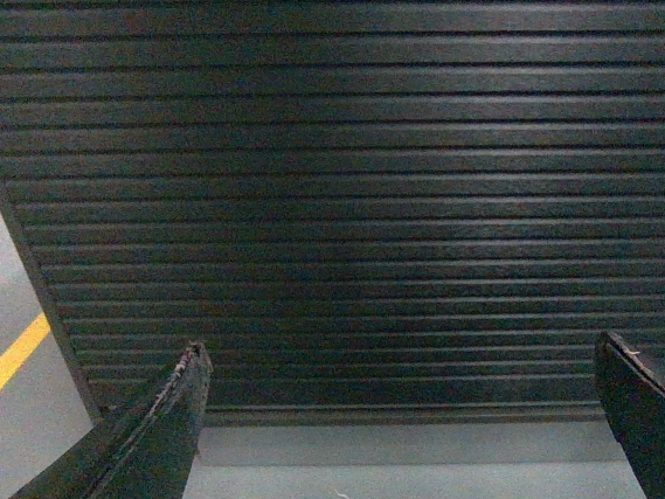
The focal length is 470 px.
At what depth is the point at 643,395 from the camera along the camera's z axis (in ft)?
0.260

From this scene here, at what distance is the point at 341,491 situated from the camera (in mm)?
615

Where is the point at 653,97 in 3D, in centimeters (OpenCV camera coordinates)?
(25.9, -12.3, 36.7)

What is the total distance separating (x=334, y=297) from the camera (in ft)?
1.478

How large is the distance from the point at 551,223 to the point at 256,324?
296 millimetres

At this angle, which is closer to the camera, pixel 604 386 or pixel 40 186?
pixel 604 386

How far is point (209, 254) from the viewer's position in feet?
1.420

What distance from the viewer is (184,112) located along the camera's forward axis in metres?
0.392

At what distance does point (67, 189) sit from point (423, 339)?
36.5 cm

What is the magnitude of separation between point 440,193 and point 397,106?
0.084m

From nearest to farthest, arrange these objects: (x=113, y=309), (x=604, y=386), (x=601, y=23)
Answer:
(x=604, y=386) < (x=601, y=23) < (x=113, y=309)

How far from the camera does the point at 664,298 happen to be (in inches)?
17.95

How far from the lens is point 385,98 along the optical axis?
0.381 metres

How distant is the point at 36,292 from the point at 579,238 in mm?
531

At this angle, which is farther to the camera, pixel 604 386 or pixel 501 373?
pixel 501 373

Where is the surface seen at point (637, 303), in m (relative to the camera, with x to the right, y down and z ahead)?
(0.309, 0.055, 0.459)

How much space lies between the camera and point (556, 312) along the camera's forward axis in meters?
0.468

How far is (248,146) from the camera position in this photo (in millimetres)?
405

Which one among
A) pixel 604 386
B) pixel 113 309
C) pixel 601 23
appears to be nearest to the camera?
pixel 604 386

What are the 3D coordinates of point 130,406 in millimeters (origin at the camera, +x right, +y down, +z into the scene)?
(-34, 26, 80)

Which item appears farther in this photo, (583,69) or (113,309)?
(113,309)

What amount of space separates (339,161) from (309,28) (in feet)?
0.347

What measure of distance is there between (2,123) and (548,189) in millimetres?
466
